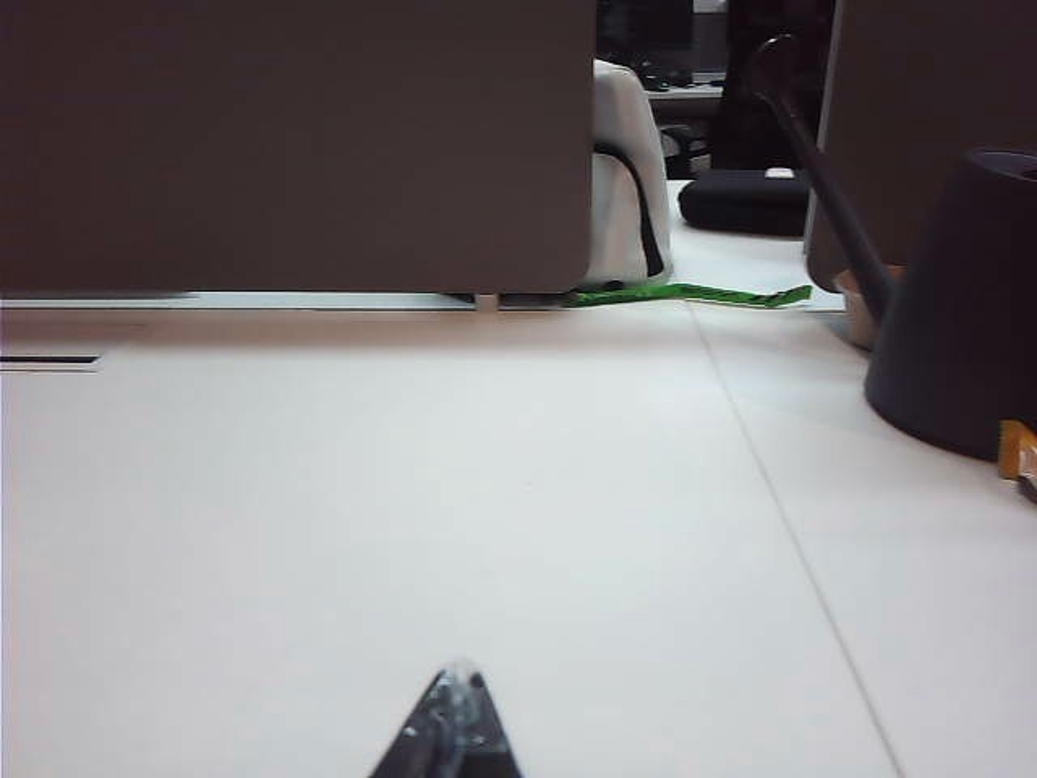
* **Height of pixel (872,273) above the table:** 2.9 in
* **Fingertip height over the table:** 6.6 in
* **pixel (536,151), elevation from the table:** 6.0 in
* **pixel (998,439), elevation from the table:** 0.7 in
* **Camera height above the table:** 9.5 in
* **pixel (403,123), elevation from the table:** 7.0 in
